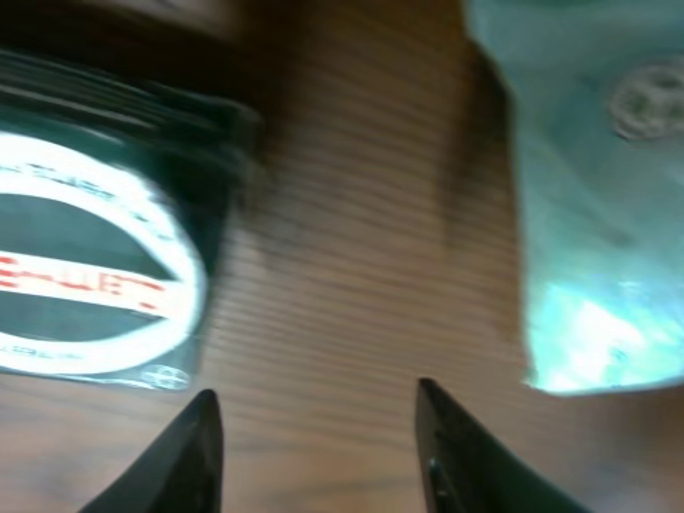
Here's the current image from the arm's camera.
- Find how much the teal packet at (634,73) is above or below the end effector axis, per the wrist camera. (Unit: m)
= up by 0.067
- How far do I need to slide sideways to line up with the teal packet at (634,73) in m?
= right by 0.047
